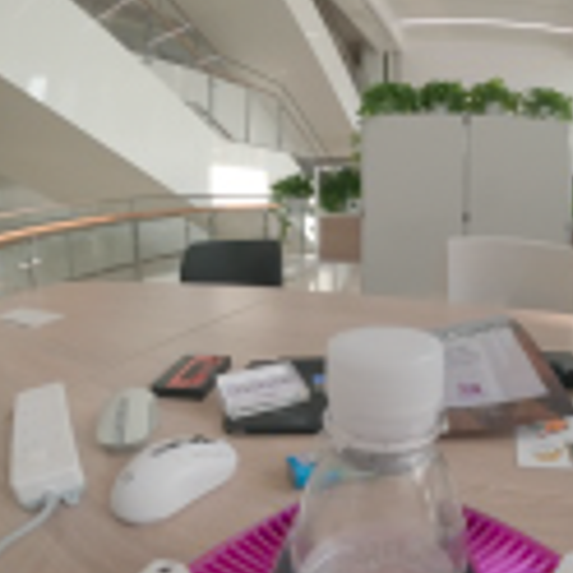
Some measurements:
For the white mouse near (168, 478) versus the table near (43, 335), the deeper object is the table.
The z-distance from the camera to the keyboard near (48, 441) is 32 centimetres.
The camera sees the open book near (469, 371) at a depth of 43 centimetres.
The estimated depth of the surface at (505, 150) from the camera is 243 centimetres.
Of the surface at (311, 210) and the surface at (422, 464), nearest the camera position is the surface at (422, 464).
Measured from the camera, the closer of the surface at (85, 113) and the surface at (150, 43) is the surface at (85, 113).
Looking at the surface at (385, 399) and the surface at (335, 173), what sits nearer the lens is the surface at (385, 399).
